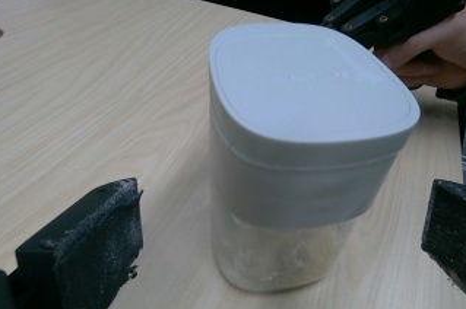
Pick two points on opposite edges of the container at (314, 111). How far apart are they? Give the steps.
Physical size ≈ 13.5 cm
Edges: (314, 25), (314, 280)
Size in pixels = 280 - 25 = 255 px
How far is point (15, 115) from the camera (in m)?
0.265
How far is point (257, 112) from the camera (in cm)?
10.4
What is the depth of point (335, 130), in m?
0.101
